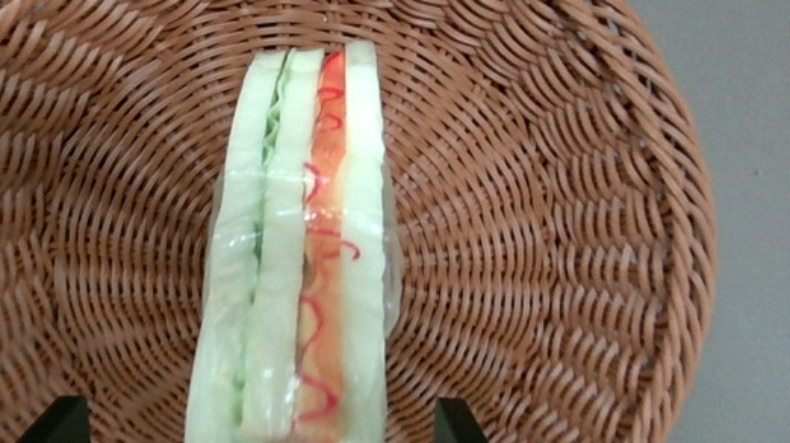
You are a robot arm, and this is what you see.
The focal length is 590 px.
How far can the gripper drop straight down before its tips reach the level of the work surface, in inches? 4.2 in
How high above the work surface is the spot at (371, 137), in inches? 2.6 in
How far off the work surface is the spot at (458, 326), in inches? 0.6 in
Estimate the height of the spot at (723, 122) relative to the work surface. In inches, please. 0.0 in
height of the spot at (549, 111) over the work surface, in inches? 1.0 in
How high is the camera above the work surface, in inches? 10.1 in
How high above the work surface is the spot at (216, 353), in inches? 4.5 in
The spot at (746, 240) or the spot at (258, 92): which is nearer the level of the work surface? the spot at (746, 240)
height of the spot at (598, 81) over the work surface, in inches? 2.0 in
